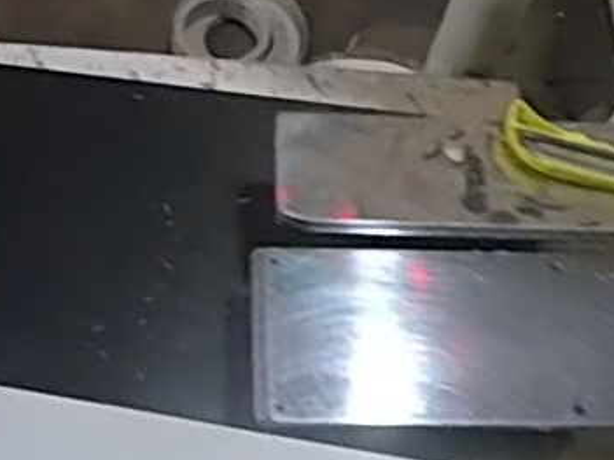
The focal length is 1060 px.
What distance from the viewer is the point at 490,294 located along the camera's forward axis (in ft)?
2.415

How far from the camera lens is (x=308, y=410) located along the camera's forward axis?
2.257 feet

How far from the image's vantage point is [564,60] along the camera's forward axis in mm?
1949

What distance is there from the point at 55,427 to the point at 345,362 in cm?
21.3

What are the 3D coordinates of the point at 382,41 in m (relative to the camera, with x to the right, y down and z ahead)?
(0.123, -0.312, 1.768)

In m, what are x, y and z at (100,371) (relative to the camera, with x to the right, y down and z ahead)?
(-0.148, 0.102, 0.753)

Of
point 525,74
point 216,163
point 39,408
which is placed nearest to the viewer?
point 39,408

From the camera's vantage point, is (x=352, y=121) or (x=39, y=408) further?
(x=352, y=121)

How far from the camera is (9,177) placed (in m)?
0.837

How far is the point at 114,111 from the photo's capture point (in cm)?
86.1

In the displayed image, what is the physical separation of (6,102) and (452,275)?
1.283ft

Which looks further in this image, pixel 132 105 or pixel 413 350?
pixel 132 105

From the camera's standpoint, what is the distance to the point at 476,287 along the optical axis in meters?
0.737

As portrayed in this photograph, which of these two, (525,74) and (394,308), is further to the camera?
(525,74)

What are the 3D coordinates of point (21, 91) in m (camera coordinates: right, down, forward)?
(-0.236, -0.115, 0.859)

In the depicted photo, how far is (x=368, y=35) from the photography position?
1.780m

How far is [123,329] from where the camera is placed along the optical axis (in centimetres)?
76.9

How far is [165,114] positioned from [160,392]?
0.239 m

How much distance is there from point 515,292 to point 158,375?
0.255 metres

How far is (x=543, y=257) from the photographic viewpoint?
0.748 metres

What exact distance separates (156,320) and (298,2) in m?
1.304

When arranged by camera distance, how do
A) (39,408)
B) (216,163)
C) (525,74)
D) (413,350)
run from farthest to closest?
(525,74) → (216,163) → (413,350) → (39,408)

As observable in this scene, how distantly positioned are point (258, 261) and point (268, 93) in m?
0.210
